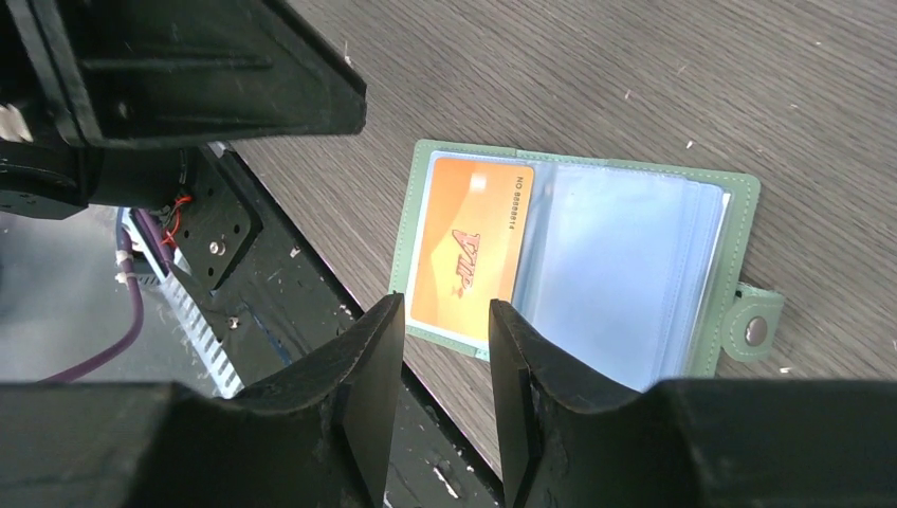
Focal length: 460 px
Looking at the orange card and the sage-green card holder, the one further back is the orange card.
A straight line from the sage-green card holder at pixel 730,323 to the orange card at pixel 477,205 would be 119 millimeters long.
